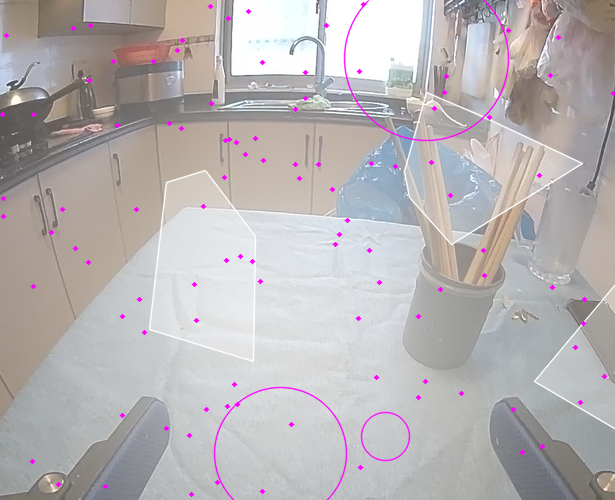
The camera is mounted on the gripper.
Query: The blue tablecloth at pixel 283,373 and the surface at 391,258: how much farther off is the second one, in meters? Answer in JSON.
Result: {"answer_m": 0.205}
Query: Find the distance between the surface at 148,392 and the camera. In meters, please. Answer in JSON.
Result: {"answer_m": 0.296}
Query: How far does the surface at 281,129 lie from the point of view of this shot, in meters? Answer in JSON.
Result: {"answer_m": 1.525}
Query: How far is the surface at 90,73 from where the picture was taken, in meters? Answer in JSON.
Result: {"answer_m": 1.648}
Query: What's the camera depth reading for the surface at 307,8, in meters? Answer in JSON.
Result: {"answer_m": 1.854}
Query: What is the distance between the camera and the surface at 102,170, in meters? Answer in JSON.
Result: {"answer_m": 1.243}
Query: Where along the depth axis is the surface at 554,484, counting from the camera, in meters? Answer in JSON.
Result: {"answer_m": 0.060}
